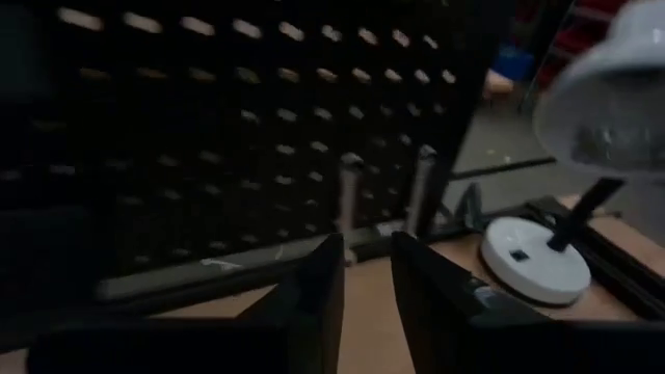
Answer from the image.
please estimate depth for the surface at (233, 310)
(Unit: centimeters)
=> 33.9 cm from the camera.
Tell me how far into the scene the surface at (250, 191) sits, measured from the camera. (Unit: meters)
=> Somewhere near 0.306 m.
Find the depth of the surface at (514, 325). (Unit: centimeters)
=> 4.5 cm.
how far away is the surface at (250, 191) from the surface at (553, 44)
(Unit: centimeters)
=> Around 352.8 cm, point to point.
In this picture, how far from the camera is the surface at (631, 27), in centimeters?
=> That's 29.2 cm.
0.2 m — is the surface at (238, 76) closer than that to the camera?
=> No.
